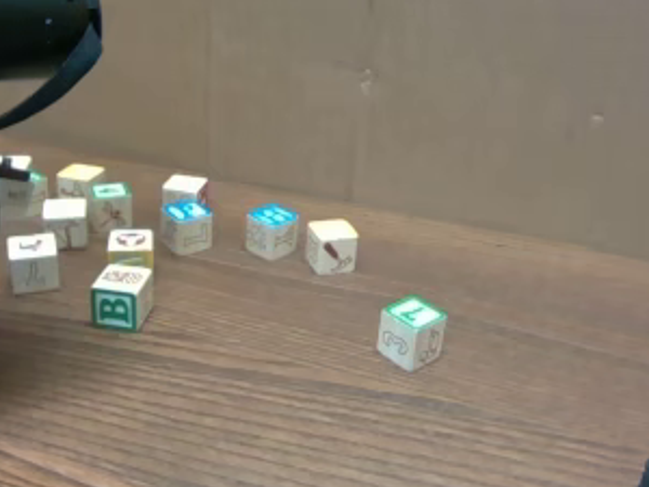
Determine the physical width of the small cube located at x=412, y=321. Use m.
Maybe 0.039 metres.
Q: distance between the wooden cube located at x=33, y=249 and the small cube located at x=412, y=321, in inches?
approx 10.0 inches
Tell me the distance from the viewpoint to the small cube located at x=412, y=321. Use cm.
Maybe 41.8 centimetres.
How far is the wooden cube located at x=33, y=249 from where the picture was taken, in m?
Around 0.472 metres.
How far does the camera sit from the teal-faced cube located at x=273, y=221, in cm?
53.3 centimetres, roughly.
